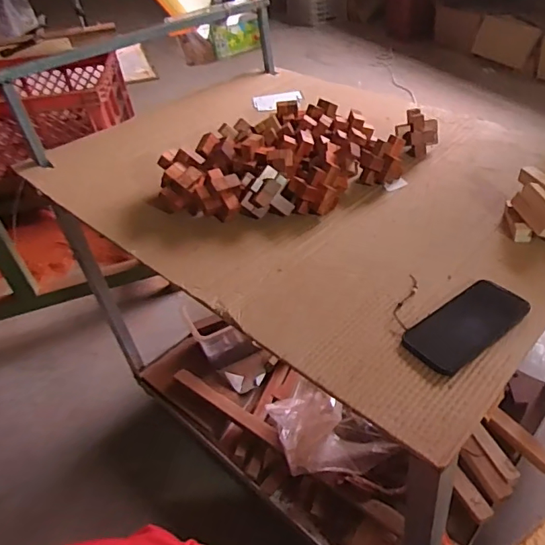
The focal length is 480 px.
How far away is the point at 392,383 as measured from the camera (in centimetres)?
53.6

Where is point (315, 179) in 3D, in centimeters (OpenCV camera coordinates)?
(7.2, -15.3, 79.2)

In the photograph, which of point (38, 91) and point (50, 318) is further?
point (50, 318)

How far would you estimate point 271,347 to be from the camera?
0.593m

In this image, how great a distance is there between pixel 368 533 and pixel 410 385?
640 mm

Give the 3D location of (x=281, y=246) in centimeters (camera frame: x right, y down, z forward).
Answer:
(1.6, -4.0, 75.7)

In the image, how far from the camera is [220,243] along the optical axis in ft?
2.559

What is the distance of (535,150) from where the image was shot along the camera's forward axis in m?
0.876

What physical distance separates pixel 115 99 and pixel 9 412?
105.0 centimetres

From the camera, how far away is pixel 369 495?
1.024 metres

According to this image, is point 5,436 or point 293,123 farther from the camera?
point 5,436

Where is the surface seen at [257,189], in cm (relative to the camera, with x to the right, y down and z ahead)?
(-2.4, -13.7, 79.3)

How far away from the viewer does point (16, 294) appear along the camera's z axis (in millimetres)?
1780

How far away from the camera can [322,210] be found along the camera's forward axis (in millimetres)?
793

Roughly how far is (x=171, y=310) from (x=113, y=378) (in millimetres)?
351

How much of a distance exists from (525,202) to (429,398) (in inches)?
14.30

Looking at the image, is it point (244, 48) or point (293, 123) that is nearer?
point (293, 123)

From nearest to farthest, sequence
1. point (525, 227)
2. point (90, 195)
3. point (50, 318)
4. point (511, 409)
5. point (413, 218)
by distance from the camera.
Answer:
1. point (525, 227)
2. point (413, 218)
3. point (90, 195)
4. point (511, 409)
5. point (50, 318)

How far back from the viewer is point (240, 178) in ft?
2.654

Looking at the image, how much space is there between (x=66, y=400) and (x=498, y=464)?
1301 millimetres

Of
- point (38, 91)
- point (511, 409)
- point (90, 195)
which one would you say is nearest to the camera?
point (90, 195)

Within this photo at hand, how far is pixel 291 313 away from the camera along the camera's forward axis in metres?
0.631

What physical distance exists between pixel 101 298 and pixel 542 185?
114.0 cm
